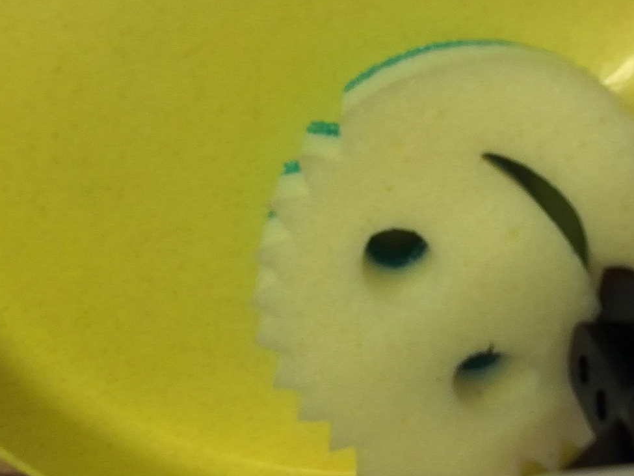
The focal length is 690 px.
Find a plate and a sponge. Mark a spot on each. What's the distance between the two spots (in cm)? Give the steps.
Plate: at (70, 216), depth ≈ 17.9 cm
Sponge: at (449, 302), depth ≈ 15.1 cm
Offset across the image ≈ 9.8 cm
Depth offset = 17.9 − 15.1 = 2.8 cm
Distance = √(offset across the image² + depth offset²) = √(9.8² + 2.8²) = 10.2 cm
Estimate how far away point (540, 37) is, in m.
0.16
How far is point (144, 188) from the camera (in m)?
0.18
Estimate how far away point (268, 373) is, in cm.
20.0
